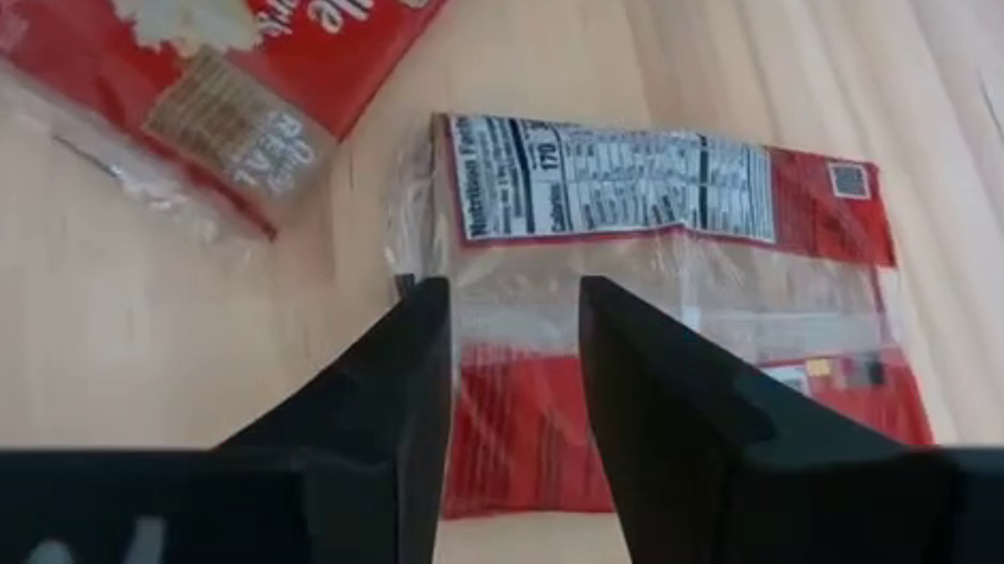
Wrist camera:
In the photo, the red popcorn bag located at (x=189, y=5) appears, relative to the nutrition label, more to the left.
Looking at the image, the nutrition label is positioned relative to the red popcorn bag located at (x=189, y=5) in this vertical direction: down.
